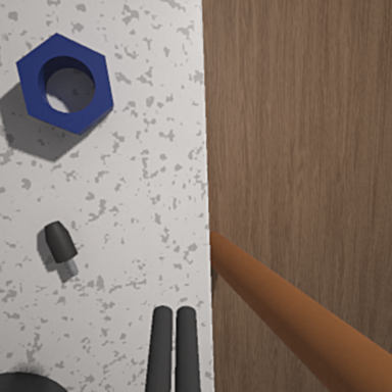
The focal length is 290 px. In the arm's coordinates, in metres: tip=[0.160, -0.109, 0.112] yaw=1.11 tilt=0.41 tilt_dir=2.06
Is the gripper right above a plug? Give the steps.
Plug: at (61, 246)
Spot straight below the gripper: (139, 239)
Offset right in the image: about -0.042 m
Offset up in the image: about 0.003 m
Image right, in the arm's axes = (cos(yaw), sin(yaw)) = (cos(1.11), sin(1.11)) = (0.445, 0.896)
Image up, in the arm's axes = (-sin(yaw), cos(yaw)) = (-0.896, 0.445)
Move = offset right * image right + offset up * image up = -0.042 * (0.445, 0.896) + 0.003 * (-0.896, 0.445) = (-0.021, -0.036) m
Target = tip + move = (0.160, -0.109) + (-0.021, -0.036) = (0.139, -0.145) m
Length of the move = sqrt((-0.021)^2 + (-0.036)^2) = 0.042 m
Lined up (within 0.02 m)? 0.042 >= 0.02, so no
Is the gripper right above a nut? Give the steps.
Nut: at (54, 61)
Spot straight below the gripper: (139, 239)
Offset right in the image: about -0.041 m
Offset up in the image: about 0.092 m
Image right, in the arm's axes = (cos(yaw), sin(yaw)) = (cos(1.11), sin(1.11)) = (0.445, 0.896)
Image up, in the arm's axes = (-sin(yaw), cos(yaw)) = (-0.896, 0.445)
Move = offset right * image right + offset up * image up = -0.041 * (0.445, 0.896) + 0.092 * (-0.896, 0.445) = (-0.101, 0.004) m
Target = tip + move = (0.160, -0.109) + (-0.101, 0.004) = (0.059, -0.105) m
Length of the move = sqrt((-0.101)^2 + 0.004^2) = 0.101 m
Lined up (within 0.02 m)? 0.101 >= 0.02, so no
